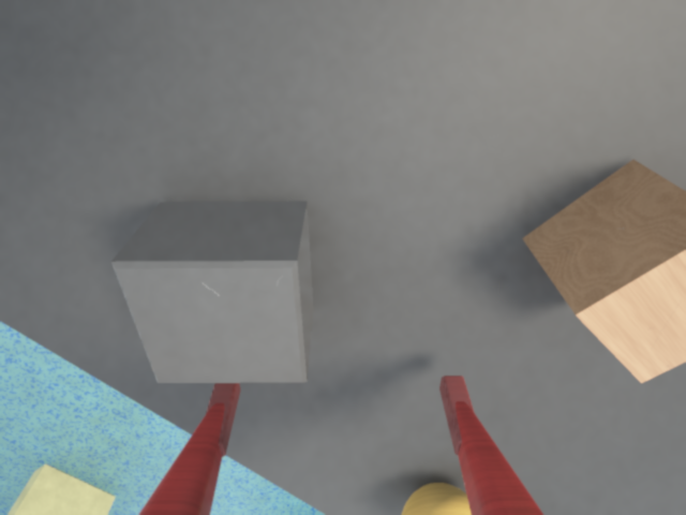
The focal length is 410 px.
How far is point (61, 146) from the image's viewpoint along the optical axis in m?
0.11

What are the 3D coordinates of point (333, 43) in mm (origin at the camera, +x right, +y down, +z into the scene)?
(-2, -50, 97)

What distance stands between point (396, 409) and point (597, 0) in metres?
0.15

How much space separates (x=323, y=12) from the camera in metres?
0.09

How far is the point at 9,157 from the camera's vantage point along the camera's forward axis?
0.370 feet

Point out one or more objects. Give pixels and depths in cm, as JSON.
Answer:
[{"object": "block", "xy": [624, 266], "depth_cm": 9.6}]

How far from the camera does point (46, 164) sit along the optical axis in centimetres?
11.4

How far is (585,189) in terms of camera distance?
4.65 inches

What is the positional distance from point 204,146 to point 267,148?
0.02 m

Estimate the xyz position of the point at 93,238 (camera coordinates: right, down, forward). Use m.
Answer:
(-0.077, -0.006, 0.127)

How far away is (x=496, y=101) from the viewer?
0.10 metres

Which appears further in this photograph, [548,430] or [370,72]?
[548,430]

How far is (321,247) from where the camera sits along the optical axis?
0.13 meters

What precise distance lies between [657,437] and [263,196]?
201 mm

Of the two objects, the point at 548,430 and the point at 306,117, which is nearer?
the point at 306,117

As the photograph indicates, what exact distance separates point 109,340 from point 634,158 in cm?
17.9

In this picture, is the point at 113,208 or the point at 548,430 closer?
the point at 113,208

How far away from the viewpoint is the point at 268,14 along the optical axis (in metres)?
0.09
